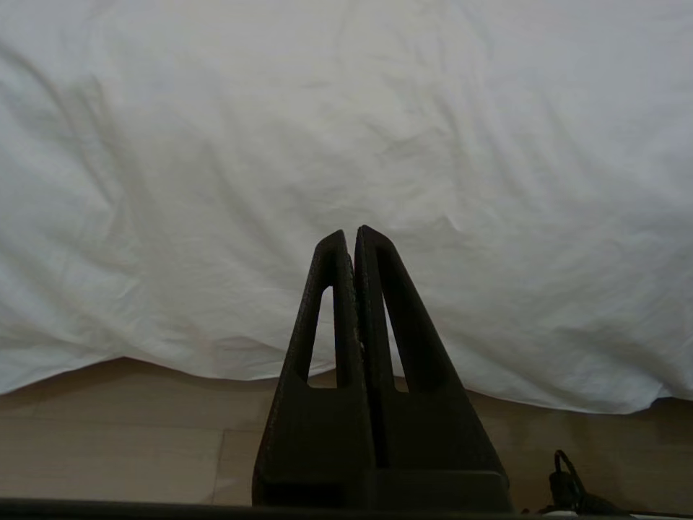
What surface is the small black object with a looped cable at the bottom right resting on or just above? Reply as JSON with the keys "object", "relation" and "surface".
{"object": "small black object with a looped cable", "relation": "on or just above", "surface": "wooden floor"}
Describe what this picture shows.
A closed dark gripper points toward a wrinkled white cloth, with a strip of wooden floor below the cloth's edge and a small black object with a looped cable at the bottom right.
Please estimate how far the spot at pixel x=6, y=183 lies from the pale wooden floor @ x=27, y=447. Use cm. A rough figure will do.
51 cm
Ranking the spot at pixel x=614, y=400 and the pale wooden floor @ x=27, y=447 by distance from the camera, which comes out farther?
the pale wooden floor @ x=27, y=447
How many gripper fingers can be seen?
Two fingers
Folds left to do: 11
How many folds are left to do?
11 folds
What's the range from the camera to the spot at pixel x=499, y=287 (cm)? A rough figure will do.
43 cm
